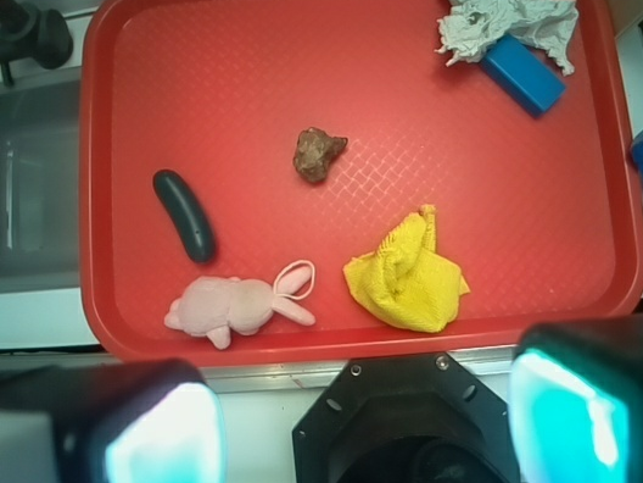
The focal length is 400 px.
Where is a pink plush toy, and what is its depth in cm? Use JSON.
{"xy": [234, 303], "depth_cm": 28.0}
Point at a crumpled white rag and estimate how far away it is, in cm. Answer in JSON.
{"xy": [504, 15], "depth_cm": 30.4}
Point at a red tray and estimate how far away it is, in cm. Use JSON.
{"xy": [219, 76], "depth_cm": 32.1}
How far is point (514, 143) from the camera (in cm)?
31.8
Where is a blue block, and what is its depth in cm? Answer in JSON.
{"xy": [523, 73], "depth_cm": 31.2}
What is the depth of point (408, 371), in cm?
27.4
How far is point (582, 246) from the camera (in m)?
0.31
